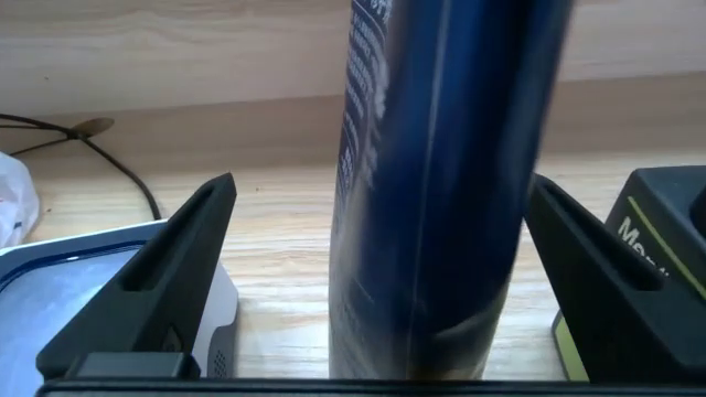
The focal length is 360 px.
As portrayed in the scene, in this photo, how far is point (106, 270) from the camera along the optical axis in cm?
15.4

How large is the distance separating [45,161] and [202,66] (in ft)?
0.599

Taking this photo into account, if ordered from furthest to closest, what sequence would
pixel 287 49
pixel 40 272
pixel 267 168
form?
pixel 287 49 > pixel 267 168 > pixel 40 272

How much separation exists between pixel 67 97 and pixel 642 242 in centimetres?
54.4

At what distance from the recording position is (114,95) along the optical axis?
16.47 inches

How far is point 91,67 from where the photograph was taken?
0.398m

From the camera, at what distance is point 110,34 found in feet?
1.219

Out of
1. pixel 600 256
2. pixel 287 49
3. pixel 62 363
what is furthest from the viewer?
pixel 287 49

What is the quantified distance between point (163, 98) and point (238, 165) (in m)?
0.177

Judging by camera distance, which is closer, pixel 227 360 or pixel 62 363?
pixel 62 363

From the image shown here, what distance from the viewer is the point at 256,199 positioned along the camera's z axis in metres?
0.285

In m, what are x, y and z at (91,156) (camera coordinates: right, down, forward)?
(-0.258, -0.046, 0.359)

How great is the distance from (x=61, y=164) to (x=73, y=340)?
1.237 ft

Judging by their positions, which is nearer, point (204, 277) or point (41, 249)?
point (204, 277)

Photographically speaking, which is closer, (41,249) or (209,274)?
(209,274)

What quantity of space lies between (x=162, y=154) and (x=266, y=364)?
0.813 feet

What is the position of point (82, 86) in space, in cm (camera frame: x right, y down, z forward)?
(-30.7, -13.4, 41.3)

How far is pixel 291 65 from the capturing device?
0.380 m

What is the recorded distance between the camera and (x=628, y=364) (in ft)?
0.232

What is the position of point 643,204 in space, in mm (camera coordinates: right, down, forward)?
(97, 1, 116)

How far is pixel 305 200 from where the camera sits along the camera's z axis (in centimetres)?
27.5

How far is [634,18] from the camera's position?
33.4 cm

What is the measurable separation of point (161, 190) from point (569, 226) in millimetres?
303
